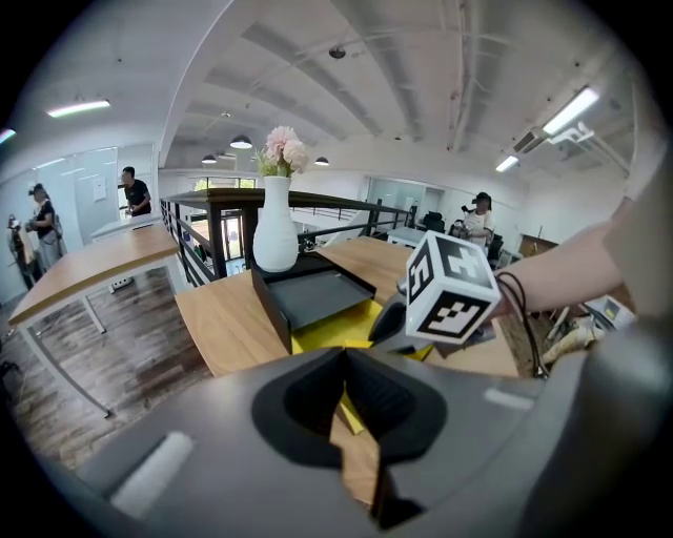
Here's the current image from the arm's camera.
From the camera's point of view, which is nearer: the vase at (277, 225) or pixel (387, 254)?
the vase at (277, 225)
